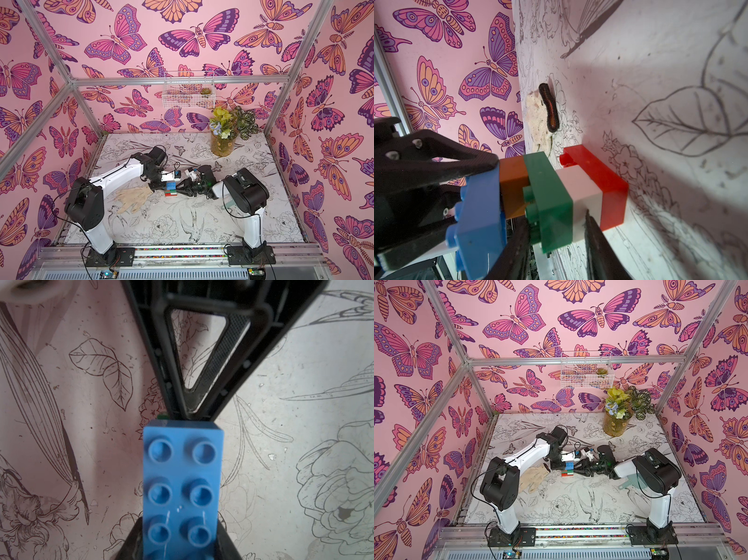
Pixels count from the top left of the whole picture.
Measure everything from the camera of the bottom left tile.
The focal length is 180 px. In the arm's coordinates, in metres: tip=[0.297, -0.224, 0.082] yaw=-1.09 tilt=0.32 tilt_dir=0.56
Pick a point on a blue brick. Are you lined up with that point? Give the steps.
Blue brick: pixel (182, 500)
Where the gripper would land: (179, 528)
Offset right in the image ~ 0.002 m
Offset up in the image ~ 0.024 m
Image right, in the arm's axes = (cos(yaw), sin(yaw)) = (cos(-1.09), sin(-1.09)) = (0.462, -0.887)
Image up, in the arm's axes = (-sin(yaw), cos(yaw)) = (0.887, 0.462)
Move = offset right * image right + offset up * image up = 0.002 * (0.462, -0.887) + 0.024 * (0.887, 0.462) = (0.022, 0.009) m
New position = tip + move = (0.297, -0.224) + (0.022, 0.009) = (0.319, -0.215) m
Distance to move = sqrt(0.022**2 + 0.009**2) = 0.024 m
Lined up (within 0.02 m)? 0.024 >= 0.02, so no
